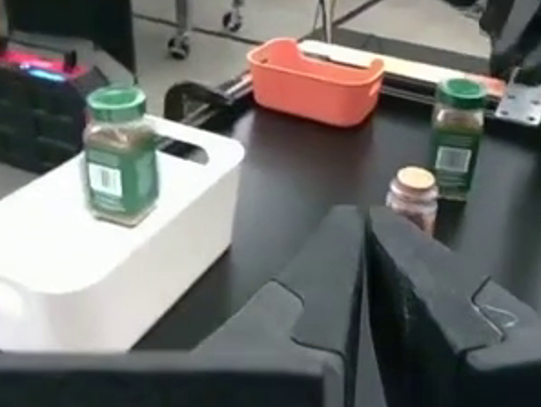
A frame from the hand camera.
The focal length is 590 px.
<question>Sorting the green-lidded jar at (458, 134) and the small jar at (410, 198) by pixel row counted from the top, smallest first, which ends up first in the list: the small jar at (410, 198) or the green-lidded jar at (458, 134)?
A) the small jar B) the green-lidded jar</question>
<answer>B)</answer>
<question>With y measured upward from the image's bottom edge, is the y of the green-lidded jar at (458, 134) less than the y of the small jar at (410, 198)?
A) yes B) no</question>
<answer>B)</answer>
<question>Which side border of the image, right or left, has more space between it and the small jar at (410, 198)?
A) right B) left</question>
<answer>B)</answer>
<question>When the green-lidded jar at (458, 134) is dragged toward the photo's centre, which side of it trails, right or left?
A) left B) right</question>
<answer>B)</answer>
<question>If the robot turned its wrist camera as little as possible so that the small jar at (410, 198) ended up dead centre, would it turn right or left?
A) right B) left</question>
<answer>A)</answer>
